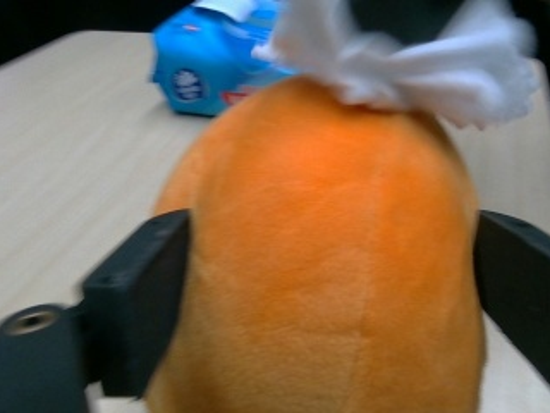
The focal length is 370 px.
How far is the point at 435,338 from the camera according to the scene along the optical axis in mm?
69

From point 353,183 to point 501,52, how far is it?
0.152 ft

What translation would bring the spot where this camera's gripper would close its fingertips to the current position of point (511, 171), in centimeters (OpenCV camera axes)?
(14.2, -3.1, 12.7)

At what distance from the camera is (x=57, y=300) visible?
207mm

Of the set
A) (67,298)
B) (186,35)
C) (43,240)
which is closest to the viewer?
(67,298)

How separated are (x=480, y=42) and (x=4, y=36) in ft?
5.70

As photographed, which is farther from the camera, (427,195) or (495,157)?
(495,157)

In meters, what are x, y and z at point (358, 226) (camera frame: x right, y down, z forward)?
(0.016, 0.004, 0.070)

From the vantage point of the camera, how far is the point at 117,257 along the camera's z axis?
7.0 centimetres

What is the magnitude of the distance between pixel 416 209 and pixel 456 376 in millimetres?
34

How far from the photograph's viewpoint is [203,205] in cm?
8.6

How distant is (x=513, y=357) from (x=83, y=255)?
0.23 meters

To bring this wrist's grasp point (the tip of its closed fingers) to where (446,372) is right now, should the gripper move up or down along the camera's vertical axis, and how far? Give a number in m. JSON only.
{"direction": "down", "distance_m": 0.025}

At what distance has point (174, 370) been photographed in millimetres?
77

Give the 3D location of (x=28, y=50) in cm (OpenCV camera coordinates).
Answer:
(-84.6, -53.6, 133.4)

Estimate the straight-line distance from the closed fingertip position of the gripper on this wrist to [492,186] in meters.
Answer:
0.17

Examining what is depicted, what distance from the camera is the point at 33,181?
290 millimetres

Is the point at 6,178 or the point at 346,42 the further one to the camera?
the point at 6,178

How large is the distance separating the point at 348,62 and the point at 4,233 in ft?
0.85

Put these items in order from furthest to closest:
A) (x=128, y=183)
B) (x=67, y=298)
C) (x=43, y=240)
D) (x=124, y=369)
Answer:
(x=128, y=183) > (x=43, y=240) > (x=67, y=298) > (x=124, y=369)

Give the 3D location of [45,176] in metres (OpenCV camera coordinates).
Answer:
(-0.173, -0.023, 0.293)

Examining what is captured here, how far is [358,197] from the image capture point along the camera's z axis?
0.236 ft

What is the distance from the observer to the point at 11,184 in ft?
0.95

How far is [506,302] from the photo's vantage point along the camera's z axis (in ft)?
0.25

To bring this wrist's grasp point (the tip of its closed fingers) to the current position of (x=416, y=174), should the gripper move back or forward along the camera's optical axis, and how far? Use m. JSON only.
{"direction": "back", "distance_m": 0.036}

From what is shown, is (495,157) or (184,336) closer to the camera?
(184,336)

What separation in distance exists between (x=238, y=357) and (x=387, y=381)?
0.089ft
